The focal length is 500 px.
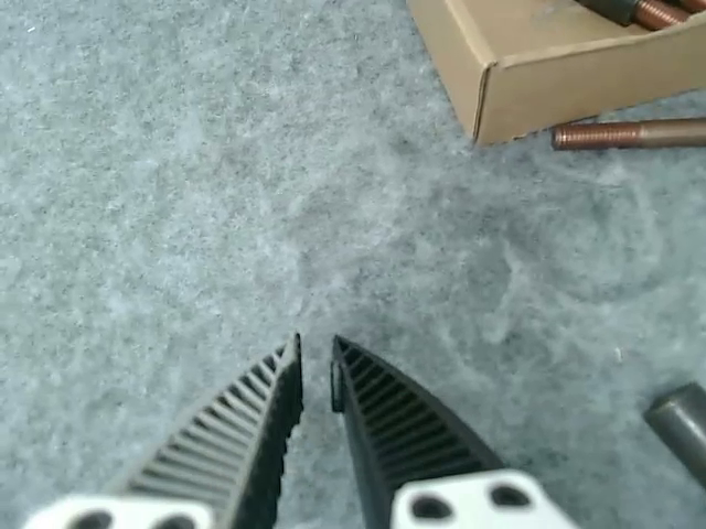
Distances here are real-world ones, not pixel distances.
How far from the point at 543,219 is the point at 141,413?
0.153m

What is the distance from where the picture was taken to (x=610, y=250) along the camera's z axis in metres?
0.166

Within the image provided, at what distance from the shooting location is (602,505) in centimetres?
14.3

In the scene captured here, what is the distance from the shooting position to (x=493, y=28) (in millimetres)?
211

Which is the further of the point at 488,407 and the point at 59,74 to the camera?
the point at 59,74

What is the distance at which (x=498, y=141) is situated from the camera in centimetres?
18.6

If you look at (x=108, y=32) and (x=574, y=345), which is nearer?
(x=574, y=345)

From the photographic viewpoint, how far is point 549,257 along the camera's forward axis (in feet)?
0.551

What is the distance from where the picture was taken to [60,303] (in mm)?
188

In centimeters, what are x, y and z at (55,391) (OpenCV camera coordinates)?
(-10.4, 4.3, 17.5)

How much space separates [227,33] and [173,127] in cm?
5.3

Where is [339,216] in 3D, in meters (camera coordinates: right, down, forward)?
(-0.005, -0.019, 0.184)

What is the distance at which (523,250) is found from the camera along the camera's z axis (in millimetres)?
170

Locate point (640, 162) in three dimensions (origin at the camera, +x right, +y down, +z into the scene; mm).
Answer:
(101, -37, 175)

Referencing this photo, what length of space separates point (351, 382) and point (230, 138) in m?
0.129

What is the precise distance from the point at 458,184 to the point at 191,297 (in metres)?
0.105

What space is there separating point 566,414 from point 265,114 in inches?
6.16

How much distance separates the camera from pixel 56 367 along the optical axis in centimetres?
17.9

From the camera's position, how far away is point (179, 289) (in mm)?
182

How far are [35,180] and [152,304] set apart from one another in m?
0.078
